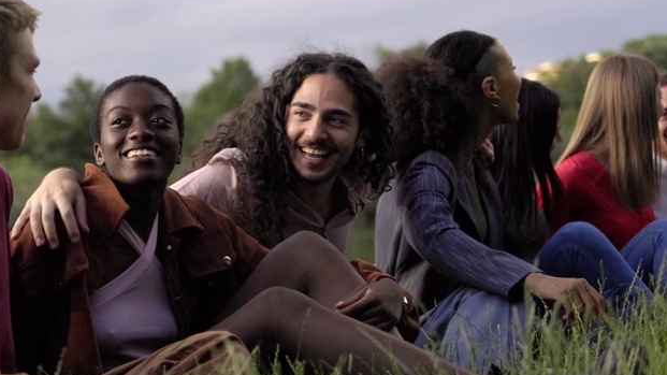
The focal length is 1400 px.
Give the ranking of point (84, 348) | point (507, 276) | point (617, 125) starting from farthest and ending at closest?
point (617, 125)
point (507, 276)
point (84, 348)

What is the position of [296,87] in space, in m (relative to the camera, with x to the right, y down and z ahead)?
(-0.15, -0.40, 5.67)

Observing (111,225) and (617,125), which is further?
(617,125)

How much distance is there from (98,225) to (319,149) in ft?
4.07

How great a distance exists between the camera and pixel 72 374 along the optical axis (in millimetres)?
4235

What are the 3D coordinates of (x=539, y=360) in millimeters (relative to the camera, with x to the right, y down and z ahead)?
(632, 533, 4395)

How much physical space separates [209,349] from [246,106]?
7.15 ft

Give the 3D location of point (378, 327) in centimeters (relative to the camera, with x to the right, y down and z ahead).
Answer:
(14, 44, 446)

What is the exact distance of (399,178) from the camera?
587 centimetres

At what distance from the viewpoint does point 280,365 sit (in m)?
4.17

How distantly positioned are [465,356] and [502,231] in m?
1.23

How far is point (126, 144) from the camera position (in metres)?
4.56

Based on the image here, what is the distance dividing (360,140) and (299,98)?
0.30 m

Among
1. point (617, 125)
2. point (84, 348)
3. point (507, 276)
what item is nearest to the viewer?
point (84, 348)

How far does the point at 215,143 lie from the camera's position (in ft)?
19.4

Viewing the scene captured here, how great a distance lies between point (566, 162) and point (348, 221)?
161 cm

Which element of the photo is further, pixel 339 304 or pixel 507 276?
pixel 507 276

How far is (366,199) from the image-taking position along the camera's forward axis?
573 cm

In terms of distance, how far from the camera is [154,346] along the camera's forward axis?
4.49 metres

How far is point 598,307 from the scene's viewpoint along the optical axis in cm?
505

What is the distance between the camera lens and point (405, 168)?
5.88 metres

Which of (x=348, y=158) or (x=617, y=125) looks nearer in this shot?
(x=348, y=158)

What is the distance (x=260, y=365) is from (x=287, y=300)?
0.23m
